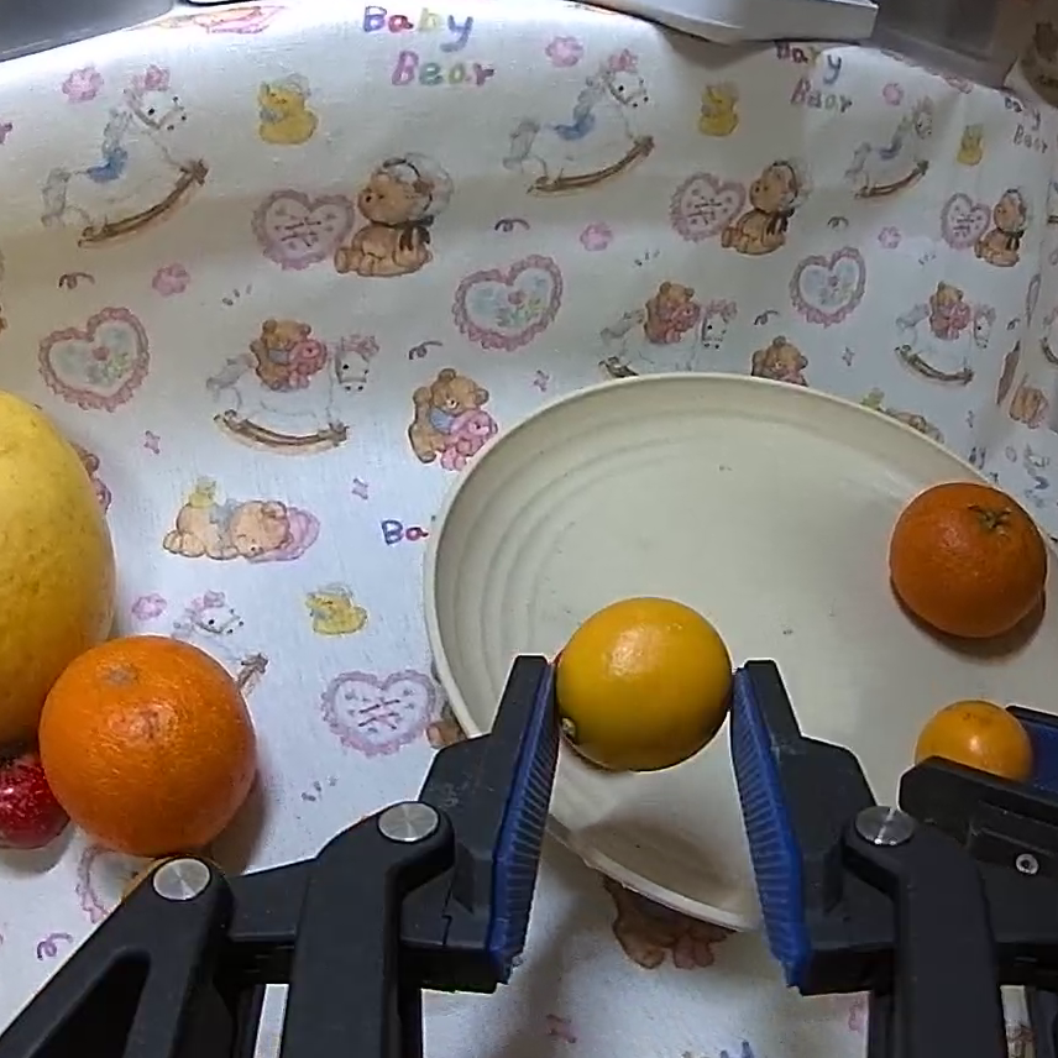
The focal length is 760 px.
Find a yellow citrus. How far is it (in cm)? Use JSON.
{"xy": [644, 682], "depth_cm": 11.3}
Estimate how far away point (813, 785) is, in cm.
8.7
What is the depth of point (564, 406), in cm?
24.0
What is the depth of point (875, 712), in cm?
19.4
